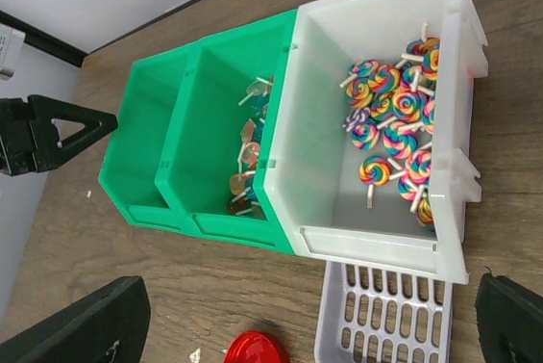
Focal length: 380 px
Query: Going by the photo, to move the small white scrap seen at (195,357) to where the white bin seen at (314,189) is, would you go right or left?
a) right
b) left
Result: a
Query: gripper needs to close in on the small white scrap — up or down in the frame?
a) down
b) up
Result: a
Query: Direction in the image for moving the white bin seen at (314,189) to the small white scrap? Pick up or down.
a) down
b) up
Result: a
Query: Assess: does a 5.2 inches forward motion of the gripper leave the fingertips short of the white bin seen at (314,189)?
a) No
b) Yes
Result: b
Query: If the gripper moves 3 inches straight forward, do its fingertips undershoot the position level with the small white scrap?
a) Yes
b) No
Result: a
